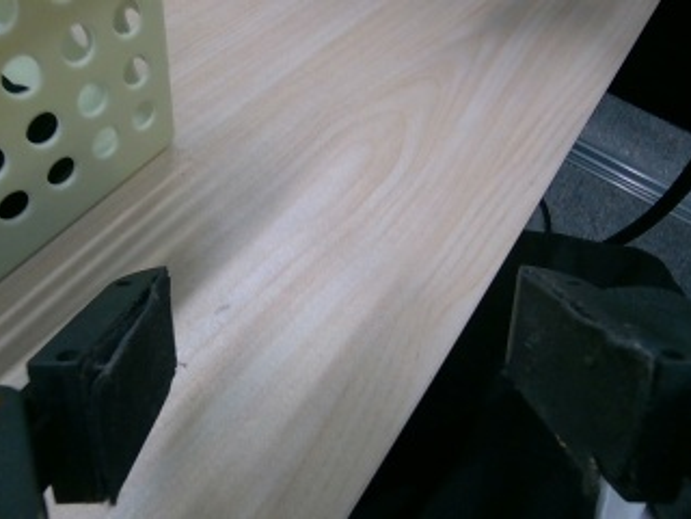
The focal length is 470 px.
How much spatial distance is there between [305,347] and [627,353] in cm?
8.2

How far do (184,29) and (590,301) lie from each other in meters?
0.192

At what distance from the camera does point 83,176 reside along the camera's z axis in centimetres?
12.6

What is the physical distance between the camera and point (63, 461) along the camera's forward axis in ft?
0.202

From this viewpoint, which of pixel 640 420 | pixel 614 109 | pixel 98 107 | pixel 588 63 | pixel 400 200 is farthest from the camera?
pixel 614 109

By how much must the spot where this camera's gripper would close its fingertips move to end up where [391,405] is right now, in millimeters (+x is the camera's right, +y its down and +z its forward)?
(13, 32, 14)

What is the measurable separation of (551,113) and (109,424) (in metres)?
0.209

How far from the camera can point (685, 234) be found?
43.85 inches

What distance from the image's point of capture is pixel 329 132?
0.178 meters

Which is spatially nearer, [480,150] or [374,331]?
[374,331]

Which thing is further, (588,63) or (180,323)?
(588,63)

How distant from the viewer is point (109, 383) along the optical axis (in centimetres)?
6.4

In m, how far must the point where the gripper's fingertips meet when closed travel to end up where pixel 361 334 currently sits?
0.027

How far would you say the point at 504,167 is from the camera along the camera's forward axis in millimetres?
186

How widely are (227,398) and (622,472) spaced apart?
86mm

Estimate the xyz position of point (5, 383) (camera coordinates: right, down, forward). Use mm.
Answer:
(-85, 31, 109)

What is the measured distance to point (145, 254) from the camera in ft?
0.447

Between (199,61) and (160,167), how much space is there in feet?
0.194

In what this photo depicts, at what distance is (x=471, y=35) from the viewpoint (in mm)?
233

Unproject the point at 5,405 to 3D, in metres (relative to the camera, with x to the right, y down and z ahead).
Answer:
(-0.044, 0.019, 0.057)

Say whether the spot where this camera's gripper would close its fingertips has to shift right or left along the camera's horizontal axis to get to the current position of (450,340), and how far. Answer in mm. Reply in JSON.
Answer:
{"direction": "right", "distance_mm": 31}

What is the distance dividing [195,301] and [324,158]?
0.072 meters

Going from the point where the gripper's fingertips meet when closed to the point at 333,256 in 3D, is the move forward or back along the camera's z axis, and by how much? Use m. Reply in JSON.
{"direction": "forward", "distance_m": 0.035}

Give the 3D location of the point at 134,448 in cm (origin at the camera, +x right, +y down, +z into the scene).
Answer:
(-3.5, 3.1, 7.4)

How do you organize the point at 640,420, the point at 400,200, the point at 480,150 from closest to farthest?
the point at 640,420
the point at 400,200
the point at 480,150

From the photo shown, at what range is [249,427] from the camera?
11.7 cm

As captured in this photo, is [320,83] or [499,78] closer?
[320,83]
